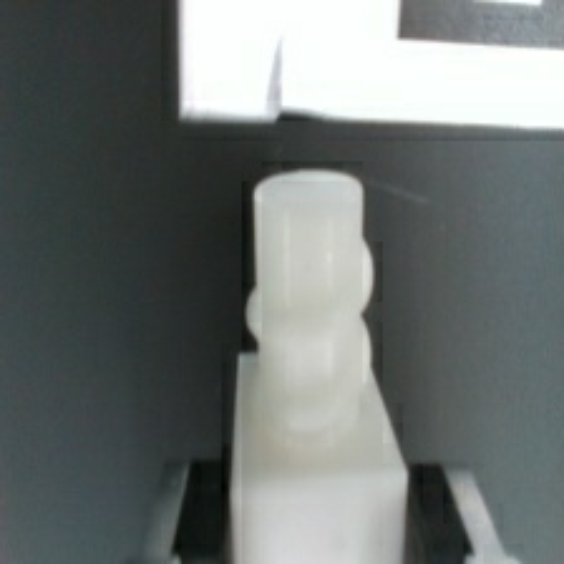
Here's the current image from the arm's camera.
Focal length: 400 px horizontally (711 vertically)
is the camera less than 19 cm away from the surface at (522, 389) Yes
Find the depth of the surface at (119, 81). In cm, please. Around 9.6 cm
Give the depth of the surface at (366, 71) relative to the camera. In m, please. Around 0.099 m
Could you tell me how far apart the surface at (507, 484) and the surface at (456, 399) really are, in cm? Around 2.3 cm
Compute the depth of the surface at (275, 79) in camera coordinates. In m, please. Around 0.098 m
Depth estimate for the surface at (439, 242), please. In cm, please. Around 10.6 cm
